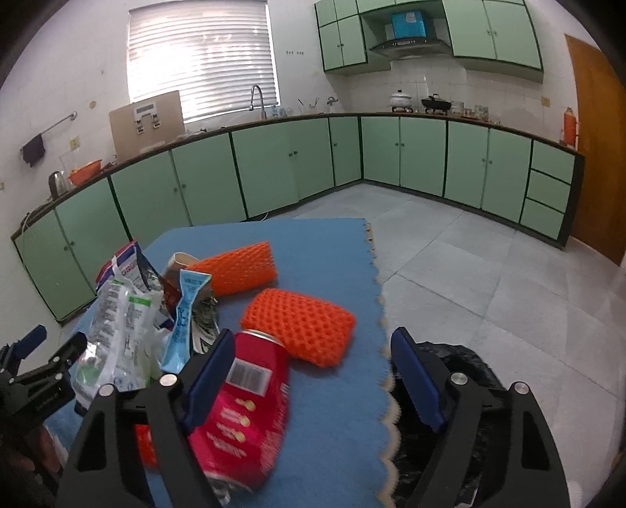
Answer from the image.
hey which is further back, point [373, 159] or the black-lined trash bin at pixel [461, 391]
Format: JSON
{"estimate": "point [373, 159]"}
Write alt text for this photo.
A robot gripper reaches over a blue-covered table holding a red can, wrappers and orange foam netting, in a kitchen with green cabinets.
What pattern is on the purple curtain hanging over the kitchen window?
It's not a purple curtain; the window has white slatted blinds.
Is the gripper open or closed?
Open
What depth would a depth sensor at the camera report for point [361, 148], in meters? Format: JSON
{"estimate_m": 2.28}
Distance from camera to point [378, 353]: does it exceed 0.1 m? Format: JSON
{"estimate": true}
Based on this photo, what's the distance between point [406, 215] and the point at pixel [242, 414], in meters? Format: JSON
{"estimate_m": 1.79}
